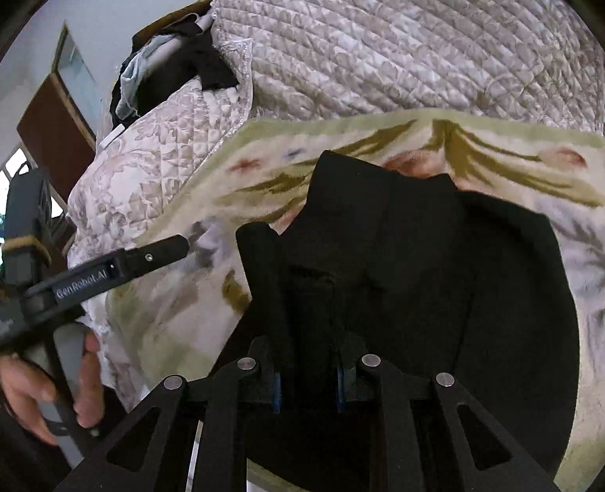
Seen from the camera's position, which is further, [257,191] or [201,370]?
[257,191]

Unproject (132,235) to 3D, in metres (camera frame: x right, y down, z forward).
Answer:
(-0.243, -0.017, 0.284)

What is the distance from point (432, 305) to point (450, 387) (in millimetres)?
60

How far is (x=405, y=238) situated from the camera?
0.138 metres

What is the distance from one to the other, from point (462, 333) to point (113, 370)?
0.289 meters

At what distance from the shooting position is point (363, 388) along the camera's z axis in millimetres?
69

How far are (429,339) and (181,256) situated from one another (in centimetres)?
16.6

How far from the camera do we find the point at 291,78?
13.88 inches

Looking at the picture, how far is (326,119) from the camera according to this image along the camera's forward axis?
39.6 cm

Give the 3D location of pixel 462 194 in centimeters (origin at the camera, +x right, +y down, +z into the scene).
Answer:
(11.8, -3.9, 14.8)

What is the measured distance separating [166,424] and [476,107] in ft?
1.476

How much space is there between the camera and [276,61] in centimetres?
34.0

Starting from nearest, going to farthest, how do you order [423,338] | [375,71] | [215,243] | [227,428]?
[227,428], [423,338], [215,243], [375,71]

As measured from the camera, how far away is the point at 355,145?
0.881 ft

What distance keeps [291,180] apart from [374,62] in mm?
247

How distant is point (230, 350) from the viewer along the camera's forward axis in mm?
123

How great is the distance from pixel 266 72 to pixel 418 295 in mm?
440

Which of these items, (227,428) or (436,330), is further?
(436,330)

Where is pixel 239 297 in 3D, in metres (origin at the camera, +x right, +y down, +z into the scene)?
(-0.046, 0.037, 0.169)

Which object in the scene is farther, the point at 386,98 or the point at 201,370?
the point at 386,98

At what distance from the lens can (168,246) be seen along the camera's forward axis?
151 mm

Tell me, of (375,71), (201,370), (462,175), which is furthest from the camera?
(375,71)

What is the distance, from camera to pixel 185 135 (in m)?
0.329
